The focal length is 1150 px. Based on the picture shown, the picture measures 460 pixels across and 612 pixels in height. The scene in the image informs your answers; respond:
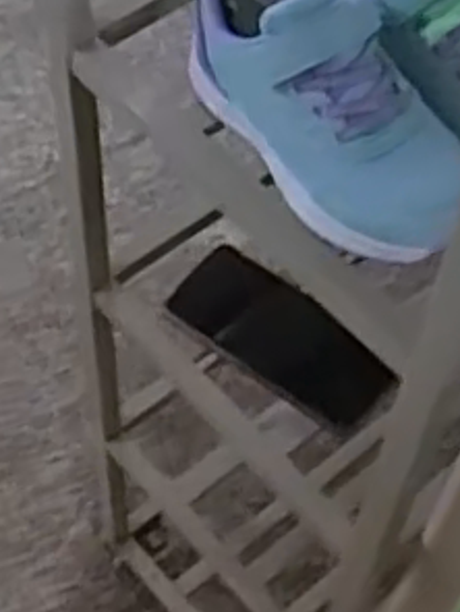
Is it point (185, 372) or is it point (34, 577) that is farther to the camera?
point (34, 577)

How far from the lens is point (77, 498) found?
139.0cm

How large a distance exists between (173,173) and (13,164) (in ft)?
0.77

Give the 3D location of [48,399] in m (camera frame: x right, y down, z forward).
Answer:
(-0.232, 0.119, 1.469)

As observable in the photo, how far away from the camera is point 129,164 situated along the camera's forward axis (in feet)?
5.55

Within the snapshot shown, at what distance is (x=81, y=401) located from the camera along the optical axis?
1.47m

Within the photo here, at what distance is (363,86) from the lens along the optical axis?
0.54m

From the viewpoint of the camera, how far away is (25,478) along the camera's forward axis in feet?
4.61

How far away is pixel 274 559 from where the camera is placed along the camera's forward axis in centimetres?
101.9

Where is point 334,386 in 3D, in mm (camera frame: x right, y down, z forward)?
(91, 71, 1020)

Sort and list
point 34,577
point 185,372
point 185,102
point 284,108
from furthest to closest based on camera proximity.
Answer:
point 185,102 > point 34,577 > point 185,372 > point 284,108

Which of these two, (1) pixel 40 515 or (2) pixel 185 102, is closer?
(1) pixel 40 515

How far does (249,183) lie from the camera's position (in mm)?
1696

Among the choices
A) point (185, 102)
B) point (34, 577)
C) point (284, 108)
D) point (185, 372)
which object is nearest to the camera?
point (284, 108)

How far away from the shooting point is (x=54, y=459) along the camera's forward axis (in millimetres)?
1418

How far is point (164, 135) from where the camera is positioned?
1661mm

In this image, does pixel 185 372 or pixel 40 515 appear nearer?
pixel 185 372

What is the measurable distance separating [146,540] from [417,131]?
0.83 metres

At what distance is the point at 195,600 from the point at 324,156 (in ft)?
2.66

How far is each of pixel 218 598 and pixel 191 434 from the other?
0.749 ft

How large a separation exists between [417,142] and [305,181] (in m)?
0.06

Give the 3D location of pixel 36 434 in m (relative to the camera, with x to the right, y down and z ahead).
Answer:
(-0.243, 0.161, 1.439)
